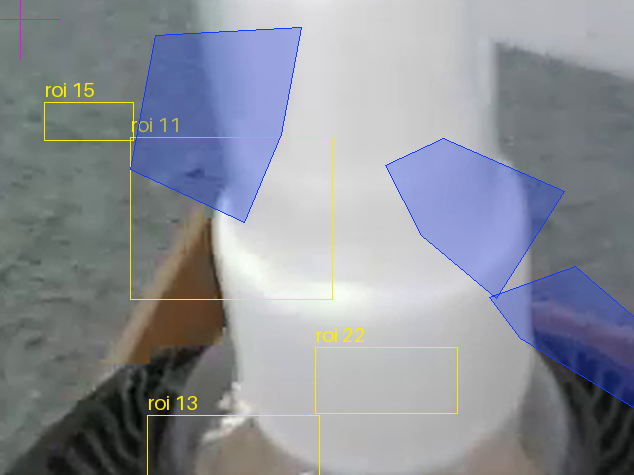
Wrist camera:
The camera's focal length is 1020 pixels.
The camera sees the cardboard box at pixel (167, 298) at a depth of 0.353 m.
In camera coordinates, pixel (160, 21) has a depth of 0.518 m.
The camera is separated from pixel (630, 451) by 0.102 m.
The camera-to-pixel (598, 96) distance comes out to 0.518 m.
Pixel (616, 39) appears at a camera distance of 0.545 m.
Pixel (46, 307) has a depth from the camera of 0.415 m.
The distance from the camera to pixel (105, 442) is 0.104 m.
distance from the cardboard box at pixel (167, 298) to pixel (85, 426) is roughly 0.249 m
